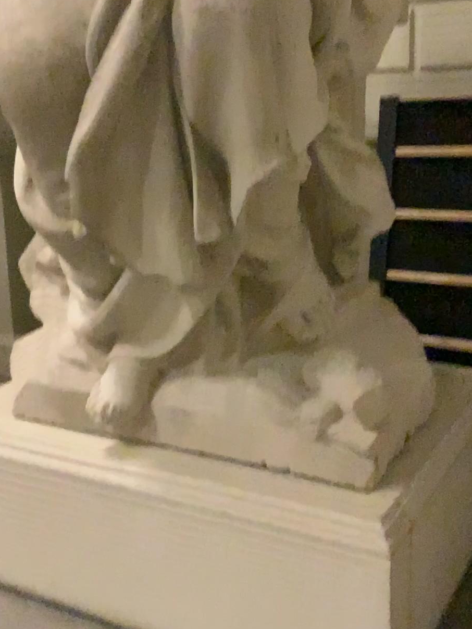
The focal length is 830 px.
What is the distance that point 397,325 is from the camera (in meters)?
2.73

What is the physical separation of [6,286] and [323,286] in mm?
2602

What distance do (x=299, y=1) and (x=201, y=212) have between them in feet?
1.74

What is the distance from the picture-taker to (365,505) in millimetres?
2046

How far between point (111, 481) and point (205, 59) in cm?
122

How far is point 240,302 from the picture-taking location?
2417 mm

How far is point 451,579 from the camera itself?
2545 mm

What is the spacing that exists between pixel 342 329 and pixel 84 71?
97cm

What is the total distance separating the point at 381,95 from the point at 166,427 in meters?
1.77

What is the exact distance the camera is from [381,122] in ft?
11.0

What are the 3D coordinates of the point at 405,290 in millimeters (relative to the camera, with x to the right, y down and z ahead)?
(675, -97, 3314)

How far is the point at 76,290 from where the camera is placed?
2360 mm

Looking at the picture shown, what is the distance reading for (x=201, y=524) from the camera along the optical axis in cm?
223

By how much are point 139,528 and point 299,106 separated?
4.07ft

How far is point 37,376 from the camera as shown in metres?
2.65

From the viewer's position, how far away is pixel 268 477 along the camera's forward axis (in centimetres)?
223

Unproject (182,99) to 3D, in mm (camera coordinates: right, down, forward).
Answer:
(-117, -466, 1771)

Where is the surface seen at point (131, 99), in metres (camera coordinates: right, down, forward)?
(-0.23, -0.47, 1.78)
